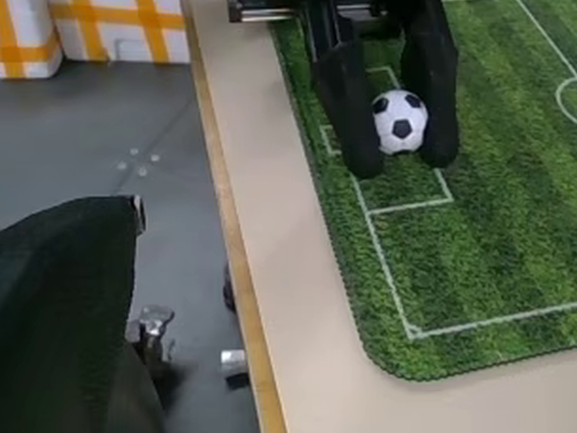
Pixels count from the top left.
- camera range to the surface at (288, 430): 8 in
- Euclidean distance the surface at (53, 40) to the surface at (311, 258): 51 in
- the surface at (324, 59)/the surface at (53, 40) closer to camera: The surface at (324, 59)
